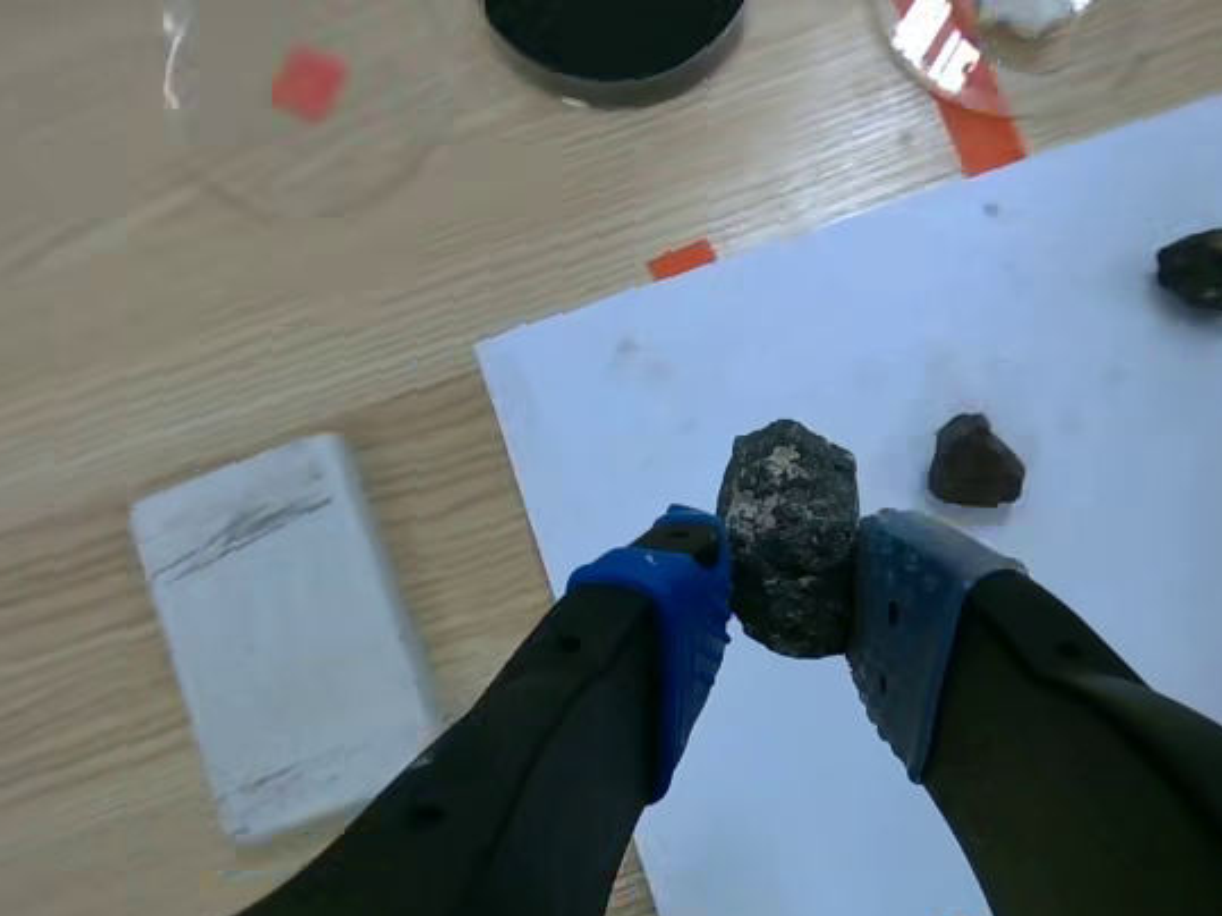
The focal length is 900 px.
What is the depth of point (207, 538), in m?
0.24
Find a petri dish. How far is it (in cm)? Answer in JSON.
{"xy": [307, 107], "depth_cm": 27.7}
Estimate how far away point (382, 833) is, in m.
0.08
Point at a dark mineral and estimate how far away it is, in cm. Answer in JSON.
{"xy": [790, 486], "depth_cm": 13.7}
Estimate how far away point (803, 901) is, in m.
0.24
